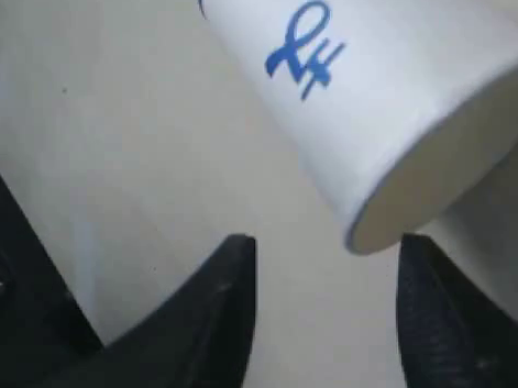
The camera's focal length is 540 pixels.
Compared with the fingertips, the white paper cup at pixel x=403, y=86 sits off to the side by 1.4 cm right.
